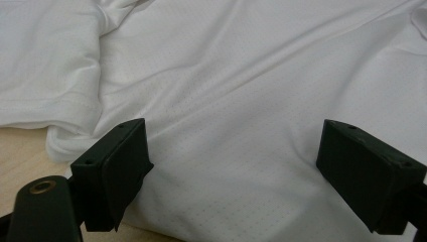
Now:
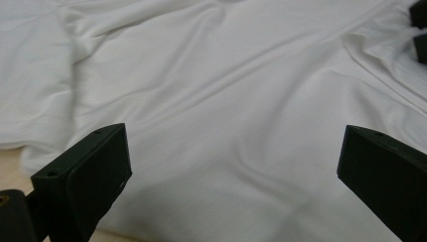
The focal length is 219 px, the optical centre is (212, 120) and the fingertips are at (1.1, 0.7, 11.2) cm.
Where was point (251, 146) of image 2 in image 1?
[309, 136]
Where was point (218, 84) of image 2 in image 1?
[265, 63]
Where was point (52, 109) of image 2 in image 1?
[79, 85]
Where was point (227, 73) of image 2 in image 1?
[274, 50]
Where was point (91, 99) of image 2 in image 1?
[119, 76]
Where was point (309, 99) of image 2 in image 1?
[375, 82]
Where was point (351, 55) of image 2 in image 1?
[421, 32]
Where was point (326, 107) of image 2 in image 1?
[397, 92]
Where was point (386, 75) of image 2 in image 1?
out of view
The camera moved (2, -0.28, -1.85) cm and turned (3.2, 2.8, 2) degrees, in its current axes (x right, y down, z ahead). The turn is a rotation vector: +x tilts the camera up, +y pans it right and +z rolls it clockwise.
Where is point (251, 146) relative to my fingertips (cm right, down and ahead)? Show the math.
Match in image 1: (309, 136)
Lens distortion: small
Without the rotation = (309, 136) rotated by (-3.2, -2.8, -2) degrees = (298, 145)
Parallax in x = 298 - 251 = 47 px
Pixels from centre = 298 - 212 = 86 px
Depth = (focal length * move right - pixels from centre * move ahead) / parallax = (219 * 2 - 86 * (-1.85)) / 47 = (438 - (-159.1)) / 47 = 597.1 / 47 = 12.7 cm
Right of the camera = (x - centre x) * depth / focal length = (251 - 212) * 12.7 / 219 = 2.3 cm
Down from the camera = (y - centre y) * depth / focal length = (146 - 120) * 12.7 / 219 = 1.5 cm
Offset = (right, down, depth) - fingertips = (2.3, 1.5, 12.7) - (1.1, 0.7, 11.2) = (1.2, 0.8, 1.5) cm
If I closed now, would that point be between the fingertips? maybe
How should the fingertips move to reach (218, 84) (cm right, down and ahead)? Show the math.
Match in image 1: (265, 63)
Lens distortion: small
Without the rotation = (265, 63) rotated by (-3.2, -2.8, -2) degrees = (251, 75)
Parallax in x = 251 - 218 = 33 px
Pixels from centre = 251 - 212 = 39 px
Depth = (focal length * move right - pixels from centre * move ahead) / parallax = (219 * 2 - 39 * (-1.85)) / 33 = (438 - (-72.15)) / 33 = 510.15 / 33 = 15.5 cm
Right of the camera = (x - centre x) * depth / focal length = (218 - 212) * 15.5 / 219 = 0.4 cm
Down from the camera = (y - centre y) * depth / focal length = (84 - 120) * 15.5 / 219 = -2.5 cm
Offset = (right, down, depth) - fingertips = (0.4, -2.5, 15.5) - (1.1, 0.7, 11.2) = (-0.7, -3.2, 4.3) cm
If I closed now, would that point be between the fingertips? no
